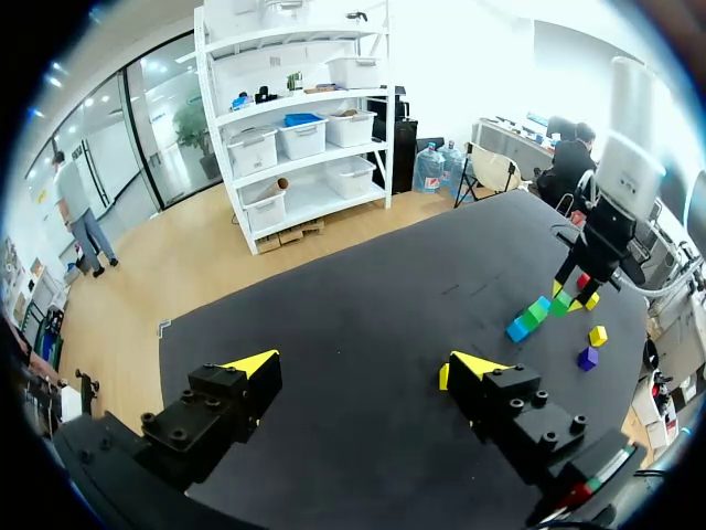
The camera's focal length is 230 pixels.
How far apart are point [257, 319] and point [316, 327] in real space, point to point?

around 10.1 centimeters

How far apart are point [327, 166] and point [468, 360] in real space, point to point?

around 176.8 centimeters

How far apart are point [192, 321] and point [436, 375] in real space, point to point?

around 41.5 centimeters

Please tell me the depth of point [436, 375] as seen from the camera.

around 28.5 centimeters

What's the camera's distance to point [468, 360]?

around 9.3 centimeters

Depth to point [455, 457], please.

around 20.1 centimeters

